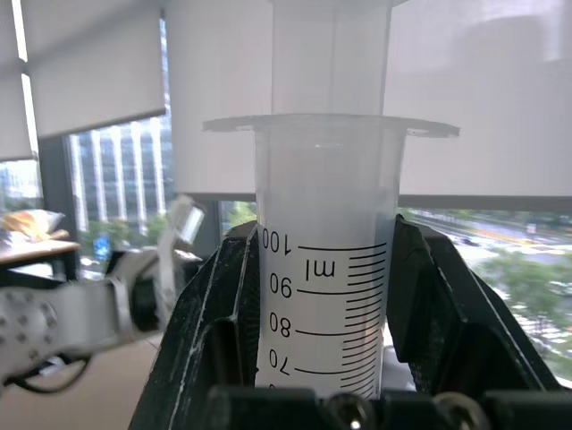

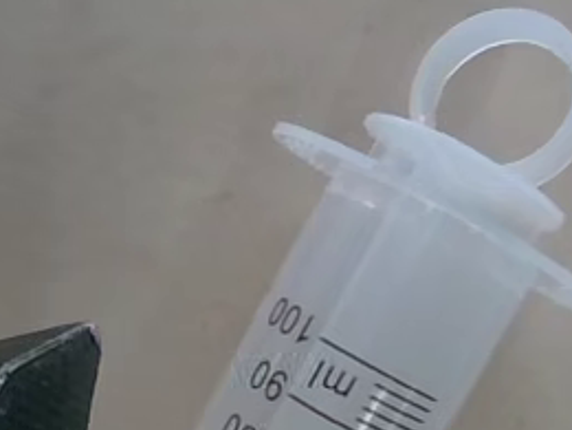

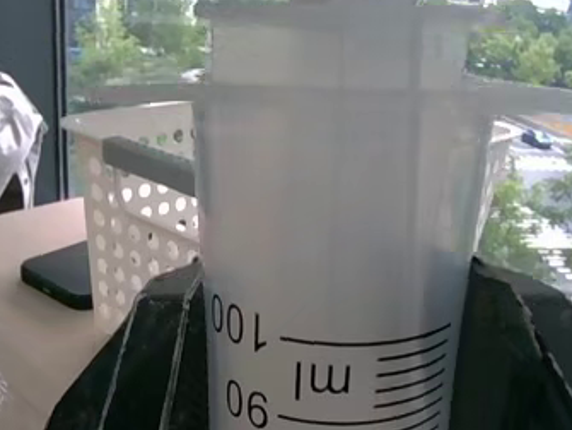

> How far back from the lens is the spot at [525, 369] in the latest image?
0.070m
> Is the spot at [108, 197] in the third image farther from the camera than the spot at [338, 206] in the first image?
Yep
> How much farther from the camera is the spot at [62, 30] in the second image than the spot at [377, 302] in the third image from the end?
0.072m
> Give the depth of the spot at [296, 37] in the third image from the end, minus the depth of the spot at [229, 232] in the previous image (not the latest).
-0.073m
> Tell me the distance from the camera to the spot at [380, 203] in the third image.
0.074m
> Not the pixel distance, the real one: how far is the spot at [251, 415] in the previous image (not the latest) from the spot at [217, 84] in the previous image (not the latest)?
0.060m
